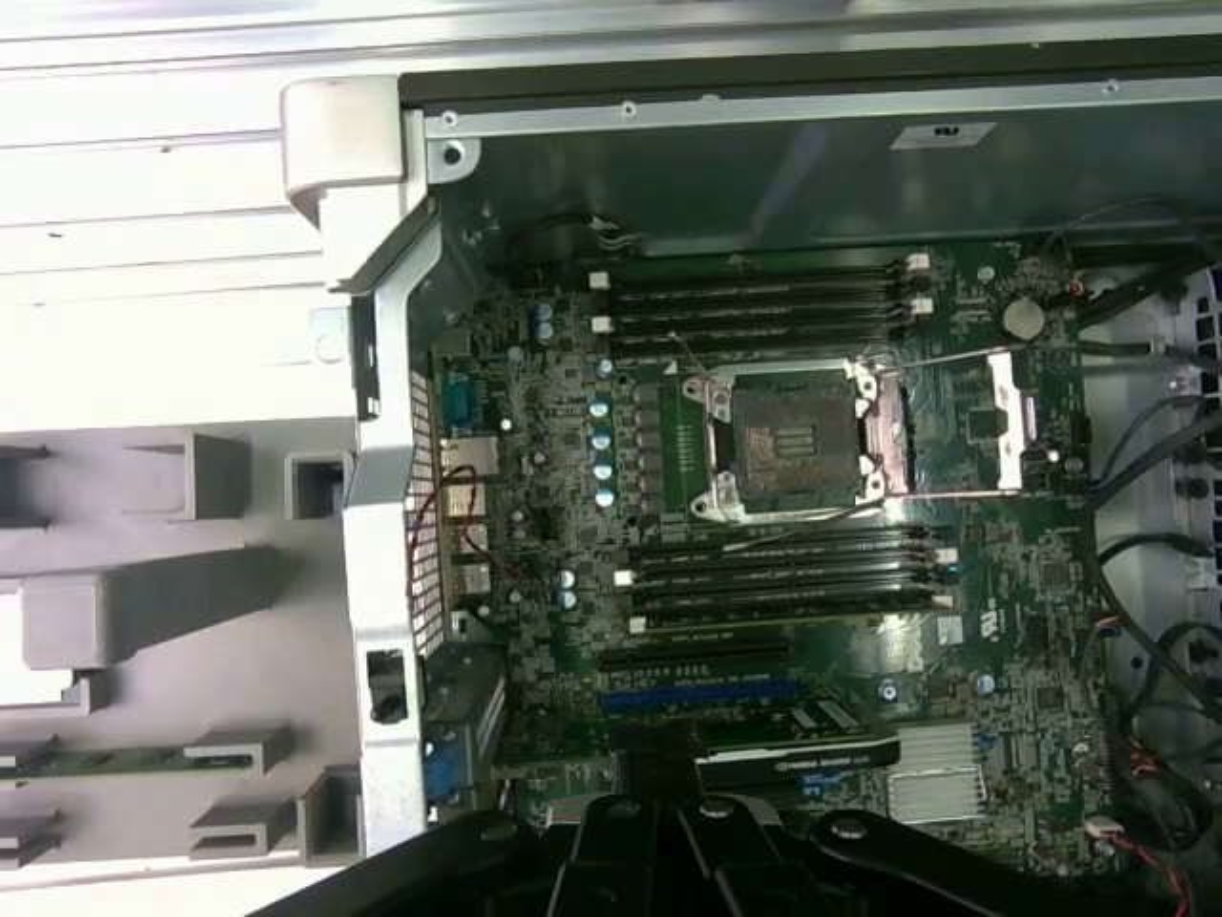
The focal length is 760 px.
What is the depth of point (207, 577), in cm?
30.1
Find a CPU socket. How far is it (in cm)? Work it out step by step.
Position in the image: (808, 434)
Opposite edges: (708, 447), (908, 432)
Size in the image = √((908 − 708)² + (447 − 432)²) = 201 px
Actual size ≈ 9.4 cm
Depth = focal length × actual size ÷ size in the image = 760 × 9.4 ÷ 201 = 35.5 cm
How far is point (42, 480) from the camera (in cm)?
36.3
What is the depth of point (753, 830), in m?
0.11
